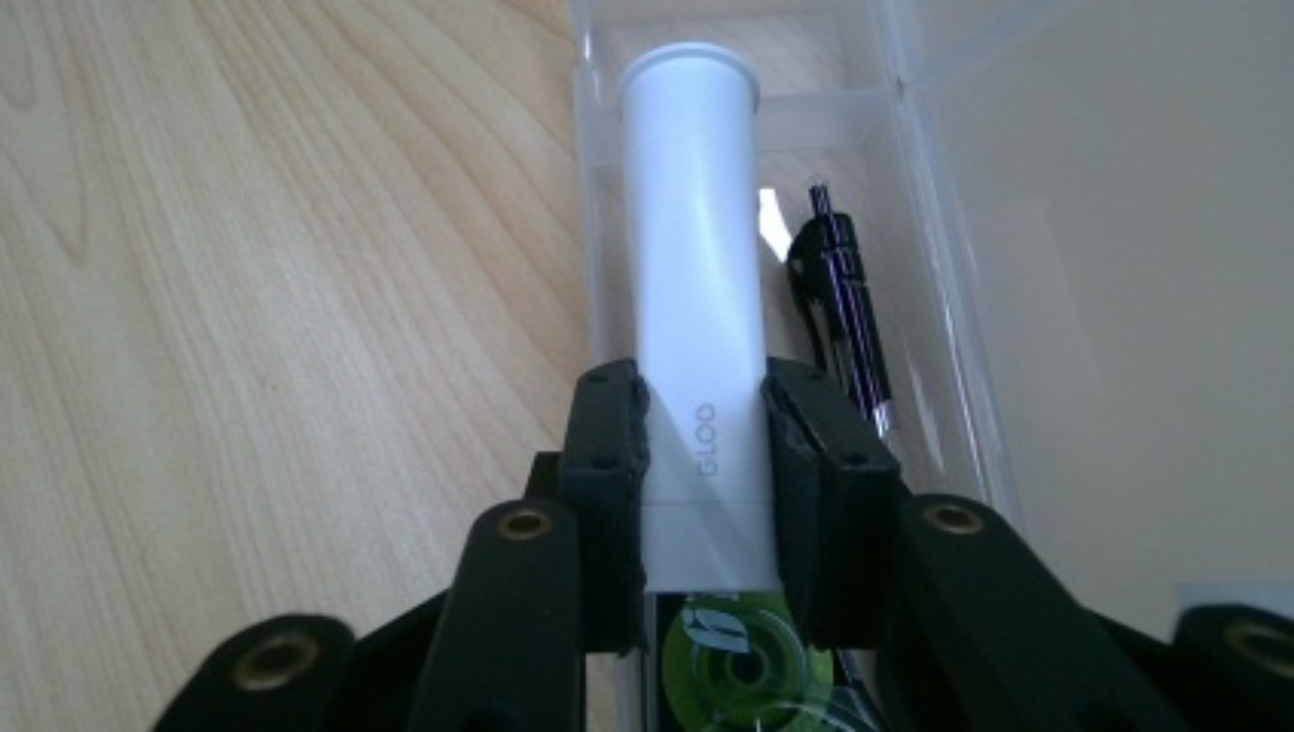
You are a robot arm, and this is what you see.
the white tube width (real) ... 2.0 cm
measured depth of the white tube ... 11.6 cm
